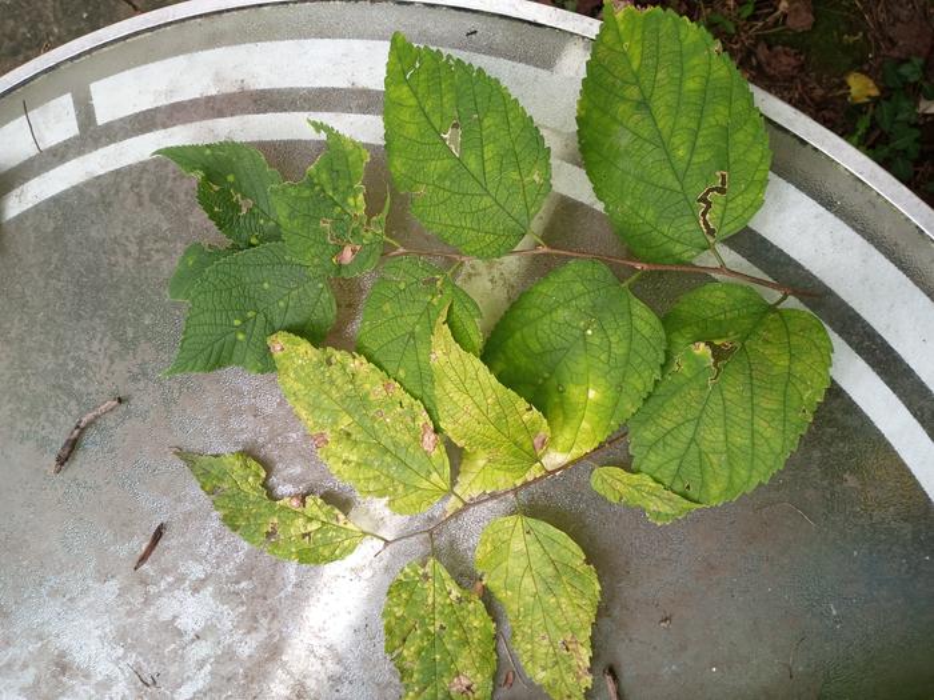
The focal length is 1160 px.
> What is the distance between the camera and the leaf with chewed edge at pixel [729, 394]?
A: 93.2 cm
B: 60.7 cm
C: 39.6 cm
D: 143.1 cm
C
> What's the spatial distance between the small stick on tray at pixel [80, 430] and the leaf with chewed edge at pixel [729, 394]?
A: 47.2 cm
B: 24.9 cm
B
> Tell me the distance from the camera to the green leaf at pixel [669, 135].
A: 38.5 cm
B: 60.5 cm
A
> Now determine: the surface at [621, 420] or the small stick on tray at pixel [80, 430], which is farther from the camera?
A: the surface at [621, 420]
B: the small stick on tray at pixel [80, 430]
B
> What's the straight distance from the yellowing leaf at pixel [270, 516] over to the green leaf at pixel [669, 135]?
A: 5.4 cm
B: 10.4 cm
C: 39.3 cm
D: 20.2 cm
D
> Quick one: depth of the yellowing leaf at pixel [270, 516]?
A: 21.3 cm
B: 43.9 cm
B
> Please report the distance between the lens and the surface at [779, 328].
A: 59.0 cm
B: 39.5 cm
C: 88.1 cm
B
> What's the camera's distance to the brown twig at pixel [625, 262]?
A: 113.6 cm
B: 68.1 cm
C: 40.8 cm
C
